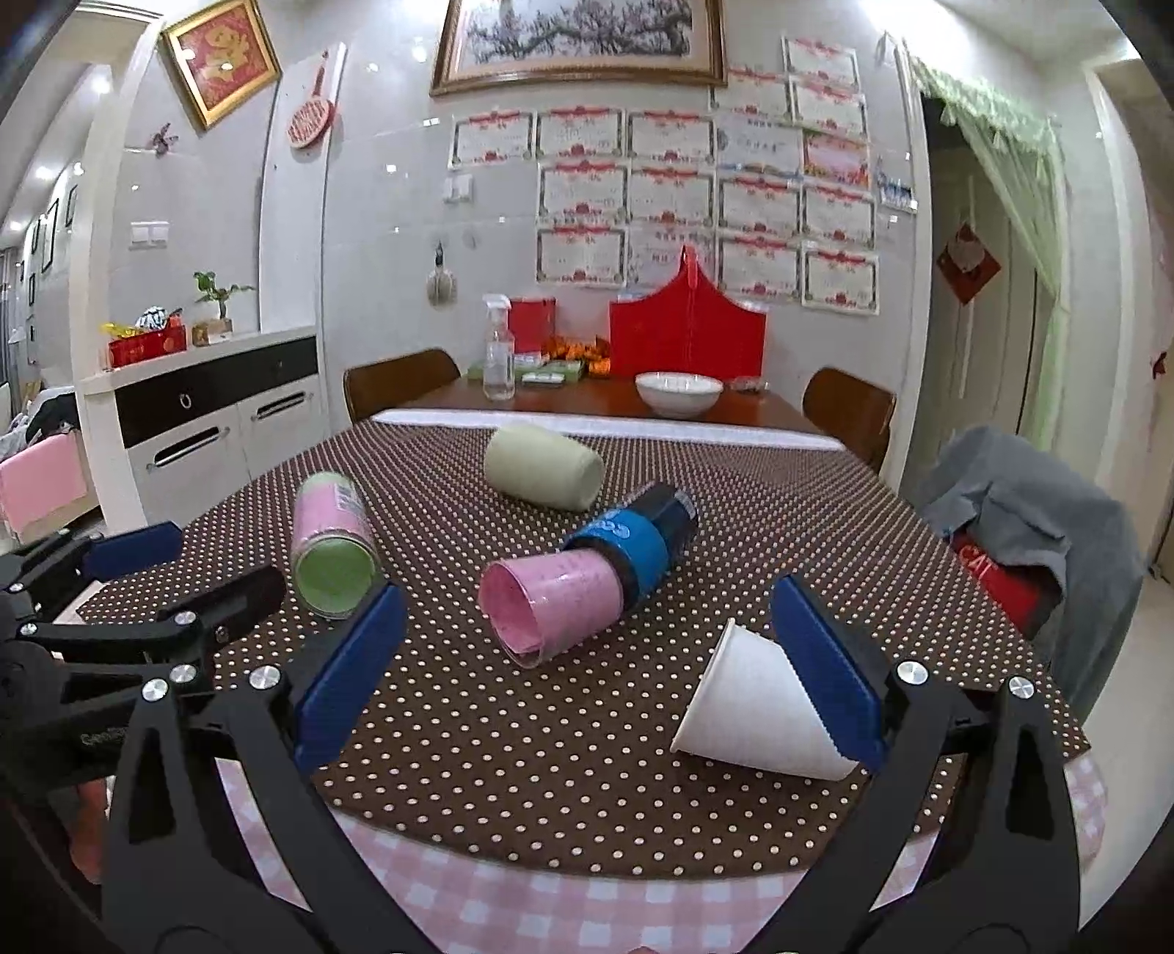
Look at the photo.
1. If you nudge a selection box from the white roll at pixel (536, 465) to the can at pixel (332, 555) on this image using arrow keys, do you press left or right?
Left
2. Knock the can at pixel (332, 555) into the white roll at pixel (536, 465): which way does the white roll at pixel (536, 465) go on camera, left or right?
Right
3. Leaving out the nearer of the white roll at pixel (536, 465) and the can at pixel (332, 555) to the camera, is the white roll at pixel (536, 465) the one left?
Yes
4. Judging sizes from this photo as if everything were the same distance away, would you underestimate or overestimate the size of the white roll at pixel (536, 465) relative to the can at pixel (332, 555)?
Underestimate
